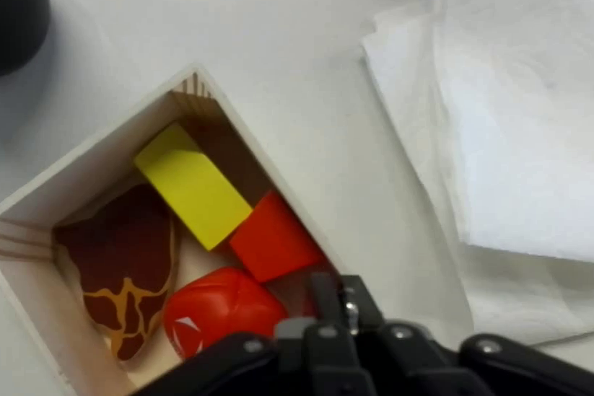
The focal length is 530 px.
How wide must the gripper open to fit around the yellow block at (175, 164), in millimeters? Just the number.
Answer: 29
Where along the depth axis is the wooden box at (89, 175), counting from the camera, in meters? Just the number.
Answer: 0.257
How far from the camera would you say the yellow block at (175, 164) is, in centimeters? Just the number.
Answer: 25.7
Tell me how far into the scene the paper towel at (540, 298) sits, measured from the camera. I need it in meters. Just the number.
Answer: 0.249
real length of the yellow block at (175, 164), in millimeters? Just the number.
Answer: 60
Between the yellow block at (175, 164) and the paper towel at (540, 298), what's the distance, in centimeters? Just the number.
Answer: 18.4
